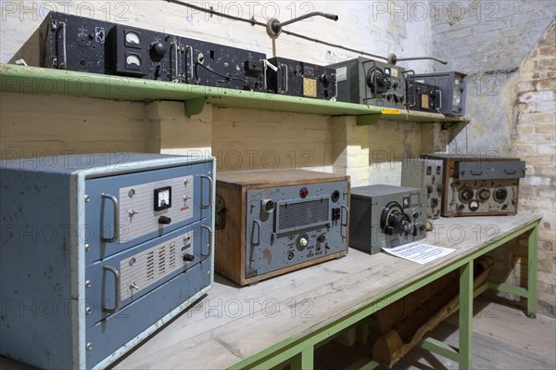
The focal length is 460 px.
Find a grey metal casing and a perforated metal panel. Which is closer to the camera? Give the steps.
Grey metal casing: at (295, 225), depth ~ 193.9 cm
Perforated metal panel: at (153, 264), depth ~ 142.8 cm
Compare the depths: 142.8 < 193.9
Answer: perforated metal panel
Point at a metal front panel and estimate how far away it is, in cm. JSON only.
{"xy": [144, 207], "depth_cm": 138.5}
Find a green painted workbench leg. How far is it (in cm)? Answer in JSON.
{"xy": [532, 273], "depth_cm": 323.9}
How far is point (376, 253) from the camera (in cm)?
225.6
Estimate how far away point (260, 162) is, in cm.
255.3
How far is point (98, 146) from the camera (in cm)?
198.3
